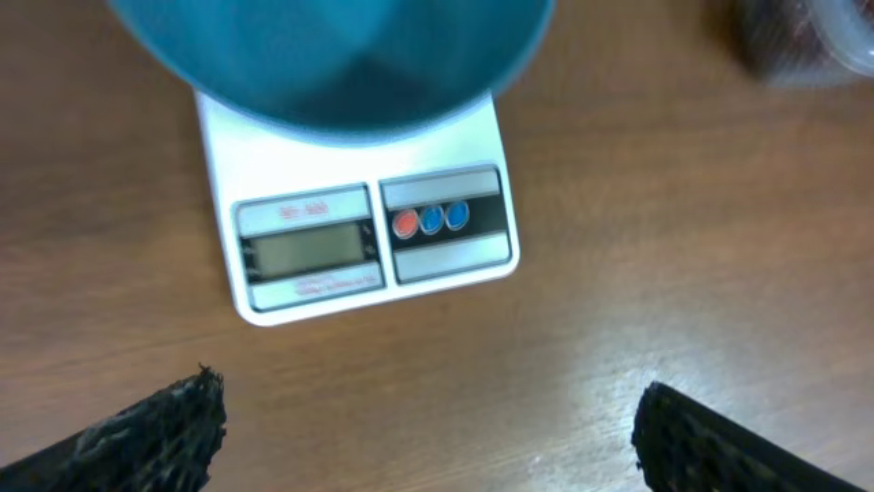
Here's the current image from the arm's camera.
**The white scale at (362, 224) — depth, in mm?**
Depth: 233 mm.

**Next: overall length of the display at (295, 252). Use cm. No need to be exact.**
close to 5 cm

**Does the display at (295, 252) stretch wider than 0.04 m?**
No.

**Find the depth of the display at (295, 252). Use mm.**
Estimated at 225 mm.

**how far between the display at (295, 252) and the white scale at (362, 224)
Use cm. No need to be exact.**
Around 4 cm.

